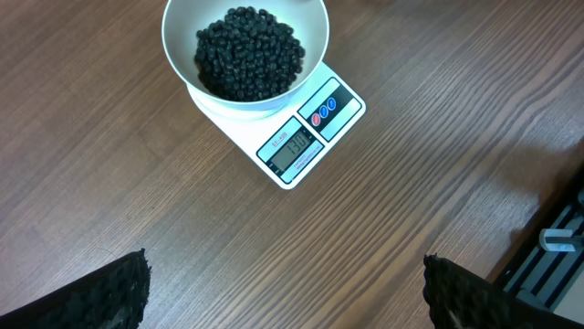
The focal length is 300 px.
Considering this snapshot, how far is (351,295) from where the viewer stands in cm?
35.4

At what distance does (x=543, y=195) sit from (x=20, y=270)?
655 mm

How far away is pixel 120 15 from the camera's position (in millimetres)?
404

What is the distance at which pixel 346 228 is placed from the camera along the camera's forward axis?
0.366 m

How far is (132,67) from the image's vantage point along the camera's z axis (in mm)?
391

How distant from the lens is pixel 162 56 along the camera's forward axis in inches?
15.57

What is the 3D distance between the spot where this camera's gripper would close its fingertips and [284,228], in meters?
0.272

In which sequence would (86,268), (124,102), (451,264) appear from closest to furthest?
(451,264)
(86,268)
(124,102)

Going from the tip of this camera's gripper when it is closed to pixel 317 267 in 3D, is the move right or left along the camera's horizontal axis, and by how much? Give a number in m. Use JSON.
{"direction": "right", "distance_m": 0.030}

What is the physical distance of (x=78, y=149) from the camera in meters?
0.370

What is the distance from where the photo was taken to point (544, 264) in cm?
35.9

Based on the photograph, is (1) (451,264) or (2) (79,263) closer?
(1) (451,264)

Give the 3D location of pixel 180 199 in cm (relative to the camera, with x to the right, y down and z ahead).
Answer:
(-13.9, 4.3, 36.4)

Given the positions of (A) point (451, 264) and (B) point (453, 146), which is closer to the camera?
(A) point (451, 264)

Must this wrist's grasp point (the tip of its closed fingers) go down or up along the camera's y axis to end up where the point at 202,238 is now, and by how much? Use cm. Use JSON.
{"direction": "down", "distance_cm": 5.5}

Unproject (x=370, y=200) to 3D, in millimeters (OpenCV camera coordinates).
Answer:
(98, 45, 373)

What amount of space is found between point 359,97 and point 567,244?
12.03 inches

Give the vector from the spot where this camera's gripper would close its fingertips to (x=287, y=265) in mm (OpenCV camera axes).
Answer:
(-5, 87, 261)

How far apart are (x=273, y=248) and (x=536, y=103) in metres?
0.408

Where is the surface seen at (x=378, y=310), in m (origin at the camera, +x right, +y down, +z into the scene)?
(0.102, 0.174, 0.352)

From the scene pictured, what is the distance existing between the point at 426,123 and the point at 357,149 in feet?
0.334

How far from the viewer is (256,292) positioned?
350 millimetres

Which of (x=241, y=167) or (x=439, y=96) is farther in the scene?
(x=439, y=96)

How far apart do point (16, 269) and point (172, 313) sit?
0.190 meters

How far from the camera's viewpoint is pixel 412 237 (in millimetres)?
368

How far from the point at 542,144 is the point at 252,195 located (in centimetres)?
39.4

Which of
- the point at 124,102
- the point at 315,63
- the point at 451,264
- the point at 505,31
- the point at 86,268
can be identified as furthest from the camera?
the point at 505,31
